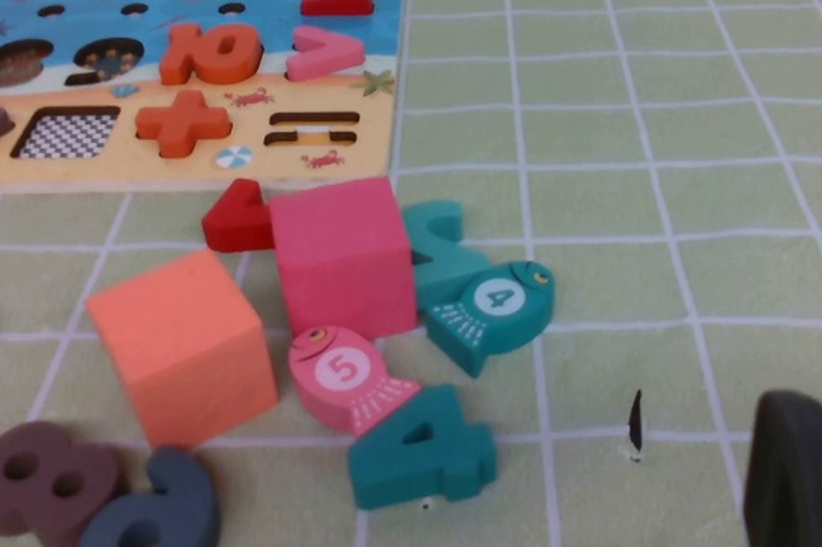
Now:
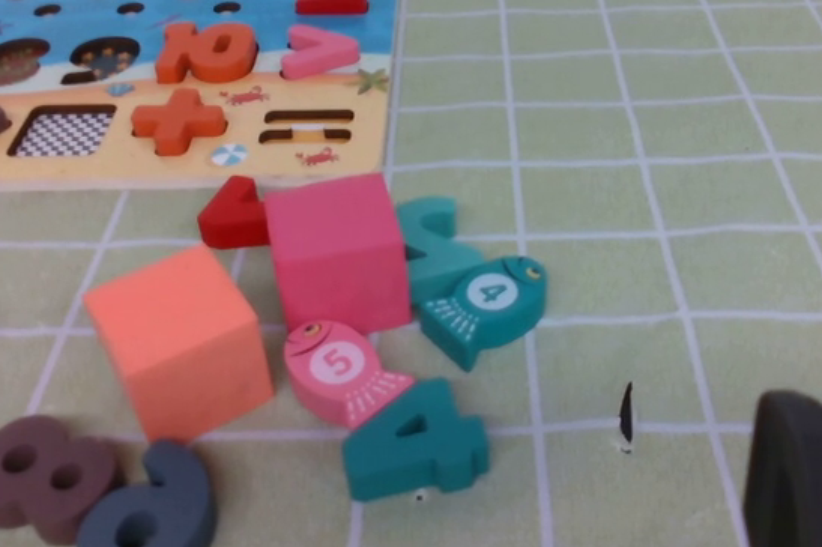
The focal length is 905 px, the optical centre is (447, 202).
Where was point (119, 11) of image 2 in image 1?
[123, 12]
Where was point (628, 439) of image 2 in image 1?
[638, 447]
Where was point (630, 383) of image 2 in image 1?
[639, 391]
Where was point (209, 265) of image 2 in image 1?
[214, 269]
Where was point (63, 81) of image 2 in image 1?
[67, 83]
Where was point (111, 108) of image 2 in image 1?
[116, 110]
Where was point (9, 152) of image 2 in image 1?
[13, 154]
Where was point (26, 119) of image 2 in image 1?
[29, 121]
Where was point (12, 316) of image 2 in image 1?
[15, 320]
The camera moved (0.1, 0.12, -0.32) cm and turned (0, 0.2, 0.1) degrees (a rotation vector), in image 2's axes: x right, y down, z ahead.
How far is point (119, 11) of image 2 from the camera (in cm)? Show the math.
Match in image 1: (123, 12)
Lens distortion: small
With the camera's turn undone = (123, 12) rotated by (0, -0.2, -0.1) degrees = (119, 12)
Disparity in y = 12 - 11 = 1 px, too small to triangulate
Estimated depth ≈ 44.7 cm
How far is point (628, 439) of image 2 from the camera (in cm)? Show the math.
Match in image 1: (638, 447)
Lens distortion: small
With the camera's turn undone = (638, 447) rotated by (0, -0.2, -0.1) degrees = (635, 446)
Disparity in x = 635 - 628 = 7 px, too small to triangulate
Estimated depth ≈ 25.5 cm
